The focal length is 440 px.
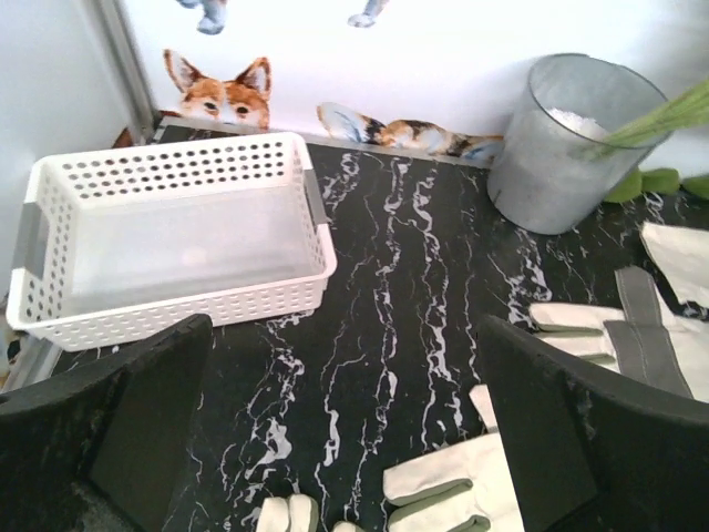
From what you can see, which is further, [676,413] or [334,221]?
[334,221]

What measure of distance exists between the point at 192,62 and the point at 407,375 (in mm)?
496

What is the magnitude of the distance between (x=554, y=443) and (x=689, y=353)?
0.537 metres

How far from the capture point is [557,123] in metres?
0.456

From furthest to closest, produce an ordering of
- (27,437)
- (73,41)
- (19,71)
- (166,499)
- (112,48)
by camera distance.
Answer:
(112,48) → (73,41) → (19,71) → (166,499) → (27,437)

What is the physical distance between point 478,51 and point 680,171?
1.246 feet

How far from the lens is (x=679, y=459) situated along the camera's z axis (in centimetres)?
5.9

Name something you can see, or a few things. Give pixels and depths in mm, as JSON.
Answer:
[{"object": "grey metal bucket", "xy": [565, 145], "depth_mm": 467}]

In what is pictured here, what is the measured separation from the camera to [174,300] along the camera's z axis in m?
0.403

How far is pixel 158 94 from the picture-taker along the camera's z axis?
0.637 metres

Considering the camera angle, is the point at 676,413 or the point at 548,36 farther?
the point at 548,36

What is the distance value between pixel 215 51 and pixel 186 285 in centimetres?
31.6

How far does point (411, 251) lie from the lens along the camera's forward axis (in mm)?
549

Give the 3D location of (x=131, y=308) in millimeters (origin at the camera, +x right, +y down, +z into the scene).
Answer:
(-197, 35, 396)

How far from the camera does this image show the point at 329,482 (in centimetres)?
40.3

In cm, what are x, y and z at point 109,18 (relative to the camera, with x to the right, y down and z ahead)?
(-28.7, -30.4, 51.9)

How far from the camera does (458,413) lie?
44.6 centimetres

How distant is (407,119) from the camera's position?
0.628m
